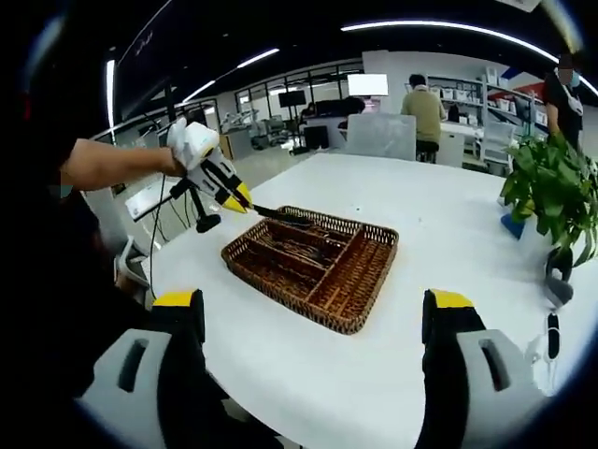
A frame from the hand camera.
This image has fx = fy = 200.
Input: Between the surface at [476, 237] and the surface at [399, 83], how far is it? [metres] Answer in a sentence.
Output: The segment joining the surface at [399, 83] and the surface at [476, 237] has a length of 5.40 m.
Input: Between the surface at [163, 225] and the surface at [460, 114], how far is it? [metres] Answer in a sentence.
Output: The segment joining the surface at [460, 114] and the surface at [163, 225] has a length of 6.62 m.
Input: Between the surface at [306, 204] and the surface at [241, 240], how far is it? [metres] Answer in a sentence.
Output: The segment joining the surface at [241, 240] and the surface at [306, 204] has a length of 0.29 m.
